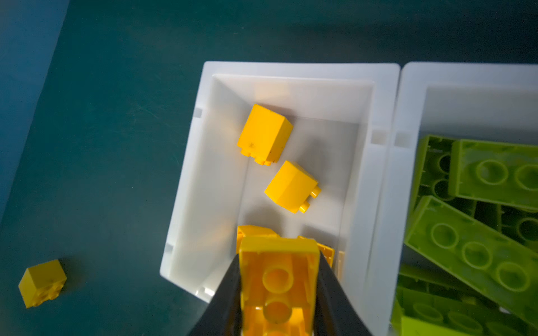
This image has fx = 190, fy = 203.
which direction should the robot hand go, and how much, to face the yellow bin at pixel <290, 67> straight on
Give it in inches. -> right: 0.3, then up: 3.3
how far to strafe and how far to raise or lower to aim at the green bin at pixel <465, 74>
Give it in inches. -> right: 3.4, then up: 3.2
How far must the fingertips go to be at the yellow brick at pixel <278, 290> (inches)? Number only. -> 0.9
